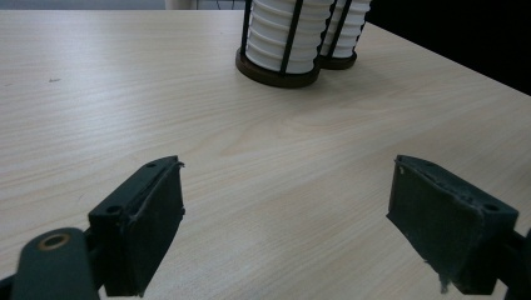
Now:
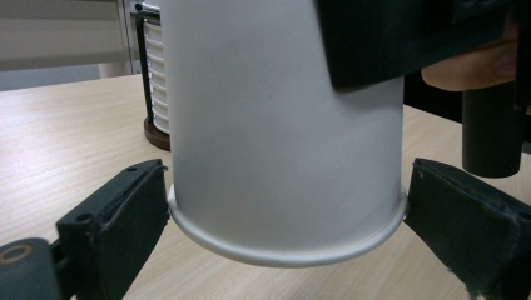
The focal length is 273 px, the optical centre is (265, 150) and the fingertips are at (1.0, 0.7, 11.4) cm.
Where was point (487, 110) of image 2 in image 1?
out of view
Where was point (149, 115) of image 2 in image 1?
[242, 47]
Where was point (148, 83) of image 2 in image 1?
[249, 14]
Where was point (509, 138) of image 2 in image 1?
out of view
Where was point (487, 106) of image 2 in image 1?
out of view
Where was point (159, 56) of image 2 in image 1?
out of view
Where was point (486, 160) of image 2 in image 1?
out of view
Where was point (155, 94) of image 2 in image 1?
[255, 26]
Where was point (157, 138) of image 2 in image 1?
[249, 68]
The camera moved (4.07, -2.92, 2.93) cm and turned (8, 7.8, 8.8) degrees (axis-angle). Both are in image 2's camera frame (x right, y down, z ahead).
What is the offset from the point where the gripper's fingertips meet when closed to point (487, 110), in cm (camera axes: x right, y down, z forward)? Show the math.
In image 1: out of view, so can't triangulate
Estimated depth ≈ 12.3 cm
Right of the camera = (x - centre x) × depth / focal length = (487 - 265) × 12.3 / 273 = 10.0 cm
Down from the camera = (y - centre y) × depth / focal length = (110 - 150) × 12.3 / 273 = -1.8 cm
Offset = (right, down, depth) - fingertips = (10.0, -1.8, 12.3) - (1.0, 0.7, 11.4) = (9.0, -2.5, 0.9) cm
Would closing now pinch that exact spot? no
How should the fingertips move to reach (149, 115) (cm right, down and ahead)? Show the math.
In image 1: (242, 47)
Lens distortion: small
With the camera's turn undone = (242, 47) rotated by (-8, -7.8, -8.8) degrees = (193, 94)
Parallax in x = 193 - 149 = 44 px
Pixels from centre = 193 - 265 = -72 px
Depth = (focal length × move right - pixels from centre × move ahead) / parallax = (273 × 4.07 - (-72) × 2.93) / 44 = (1111.11 - (-210.96)) / 44 = 1322.07 / 44 = 30.0 cm
Right of the camera = (x - centre x) × depth / focal length = (149 - 265) × 30.0 / 273 = -12.7 cm
Down from the camera = (y - centre y) × depth / focal length = (115 - 150) × 30.0 / 273 = -3.8 cm
Offset = (right, down, depth) - fingertips = (-12.7, -3.8, 30.0) - (1.0, 0.7, 11.4) = (-13.7, -4.5, 18.6) cm
Would closing now pinch that exact spot? no
